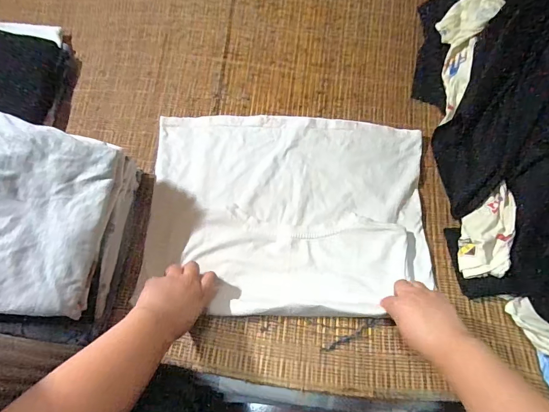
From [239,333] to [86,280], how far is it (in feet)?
0.661

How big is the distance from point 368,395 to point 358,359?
0.045m

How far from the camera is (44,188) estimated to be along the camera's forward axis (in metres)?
0.447

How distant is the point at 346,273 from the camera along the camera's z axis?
0.522 m

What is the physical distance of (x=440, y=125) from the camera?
0.635m

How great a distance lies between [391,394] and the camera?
439 mm

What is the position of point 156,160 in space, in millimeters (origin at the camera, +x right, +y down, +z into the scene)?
(-195, -72, 623)

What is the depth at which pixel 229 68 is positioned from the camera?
69.6cm

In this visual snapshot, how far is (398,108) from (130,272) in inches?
20.62

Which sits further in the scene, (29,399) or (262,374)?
(262,374)

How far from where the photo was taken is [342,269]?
52.6cm

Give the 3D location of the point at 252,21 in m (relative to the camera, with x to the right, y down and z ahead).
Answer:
(-0.040, -0.337, 0.719)

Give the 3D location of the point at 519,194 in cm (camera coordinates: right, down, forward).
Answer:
(35.3, -1.5, 52.6)

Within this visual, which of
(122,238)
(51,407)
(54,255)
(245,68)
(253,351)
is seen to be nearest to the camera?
(51,407)

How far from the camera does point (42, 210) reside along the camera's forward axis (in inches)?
17.36

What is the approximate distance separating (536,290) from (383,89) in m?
0.410

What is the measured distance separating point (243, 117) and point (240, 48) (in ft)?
0.464

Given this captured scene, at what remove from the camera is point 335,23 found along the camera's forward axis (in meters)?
0.713

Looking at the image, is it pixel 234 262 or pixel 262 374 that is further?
pixel 234 262

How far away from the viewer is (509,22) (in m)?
0.594

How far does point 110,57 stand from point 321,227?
495 millimetres

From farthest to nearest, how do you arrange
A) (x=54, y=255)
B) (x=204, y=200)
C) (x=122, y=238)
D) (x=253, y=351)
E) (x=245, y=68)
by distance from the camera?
(x=245, y=68)
(x=204, y=200)
(x=122, y=238)
(x=253, y=351)
(x=54, y=255)

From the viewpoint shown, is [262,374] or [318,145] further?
[318,145]
